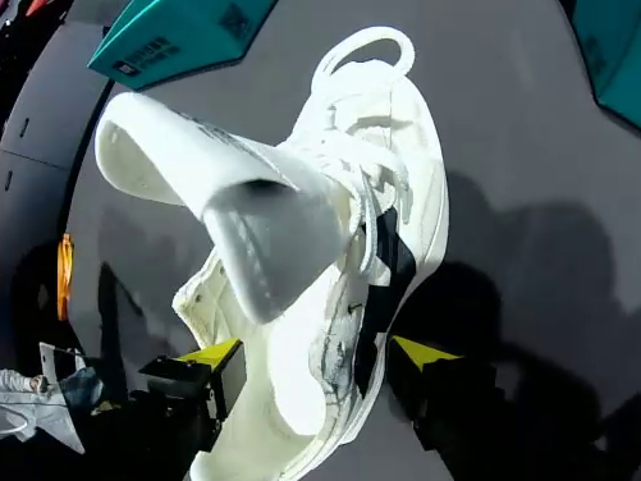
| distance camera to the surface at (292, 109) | 0.238 meters |
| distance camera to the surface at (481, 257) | 0.161 meters |
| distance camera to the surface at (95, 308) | 0.387 meters |
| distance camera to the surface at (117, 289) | 0.344 meters |
